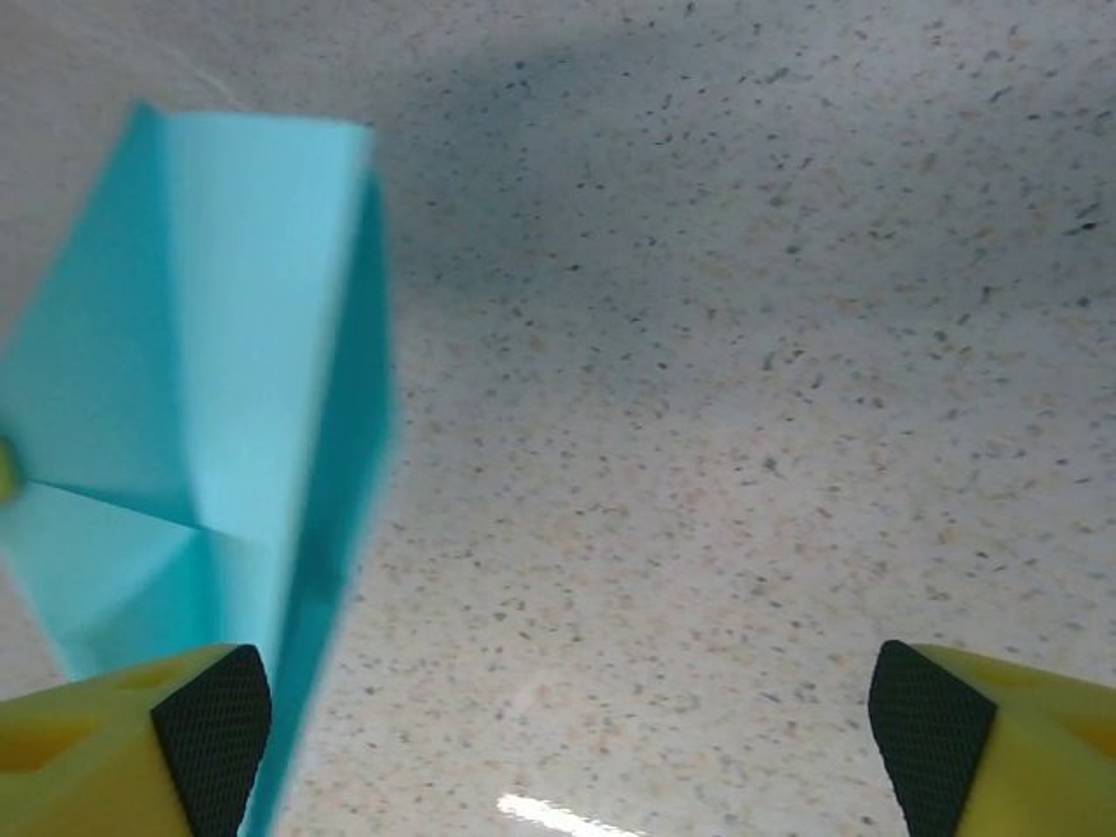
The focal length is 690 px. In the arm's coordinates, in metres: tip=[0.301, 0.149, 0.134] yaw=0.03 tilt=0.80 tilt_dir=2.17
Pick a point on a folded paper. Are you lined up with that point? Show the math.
Folded paper: at (192, 401)
Going straight down, the gripper lands at: (775, 610)
Gap right in the picture ≈ -0.099 m
Gap up in the picture ≈ 0.051 m
Picture right, in the arm's axes = (cos(yaw), sin(yaw)) = (cos(0.03), sin(0.03)) = (1.000, 0.030)
Picture up, in the arm's axes = (-sin(yaw), cos(yaw)) = (-0.030, 1.000)
Move = gap right · picture right + gap up · picture up = -0.099 · (1.000, 0.030) + 0.051 · (-0.030, 1.000) = (-0.101, 0.048) m
Target = tip + move = (0.301, 0.149) + (-0.101, 0.048) = (0.200, 0.197) m
Length of the move = √((-0.101)² + 0.048²) = 0.112 m
Lined up (within 0.02 m)? 0.112 ≥ 0.02, so no
